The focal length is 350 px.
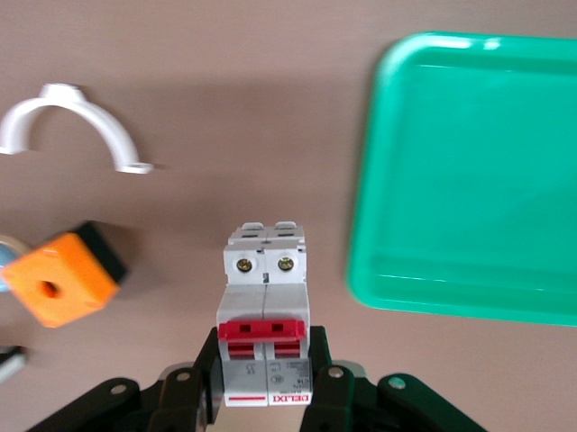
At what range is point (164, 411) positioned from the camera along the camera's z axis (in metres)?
0.092

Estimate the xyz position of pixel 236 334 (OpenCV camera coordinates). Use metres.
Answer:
(-0.020, 0.044, 0.130)

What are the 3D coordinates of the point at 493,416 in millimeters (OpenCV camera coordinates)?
(274, 269, 466)

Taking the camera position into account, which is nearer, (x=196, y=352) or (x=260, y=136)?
(x=260, y=136)

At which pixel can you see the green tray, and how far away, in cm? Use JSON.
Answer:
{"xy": [468, 179], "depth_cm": 33.6}

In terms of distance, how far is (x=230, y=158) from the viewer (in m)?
0.343

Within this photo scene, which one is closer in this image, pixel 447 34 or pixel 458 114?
pixel 447 34

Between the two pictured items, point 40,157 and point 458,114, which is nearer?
point 458,114

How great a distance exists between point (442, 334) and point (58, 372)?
520 millimetres

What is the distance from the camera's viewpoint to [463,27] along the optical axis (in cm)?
28.4

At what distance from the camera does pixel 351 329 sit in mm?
421

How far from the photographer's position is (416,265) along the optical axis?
378 mm

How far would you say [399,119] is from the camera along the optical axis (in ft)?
1.041

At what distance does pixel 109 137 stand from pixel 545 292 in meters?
0.476

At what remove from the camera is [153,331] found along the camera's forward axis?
44.3 centimetres

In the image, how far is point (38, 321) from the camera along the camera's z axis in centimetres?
45.0

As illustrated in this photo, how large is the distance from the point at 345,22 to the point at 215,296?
31.6 cm

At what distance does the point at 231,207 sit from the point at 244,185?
29 millimetres
